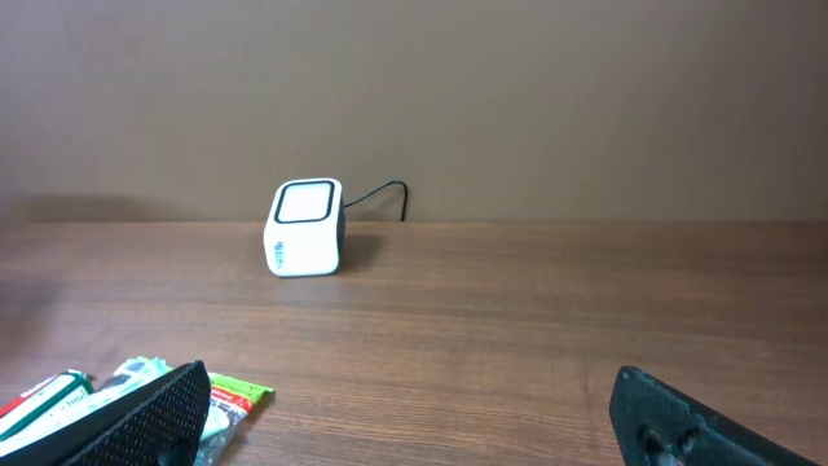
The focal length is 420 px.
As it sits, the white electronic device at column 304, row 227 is 84 mm tall.
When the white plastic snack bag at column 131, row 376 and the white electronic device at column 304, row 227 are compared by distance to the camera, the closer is the white plastic snack bag.
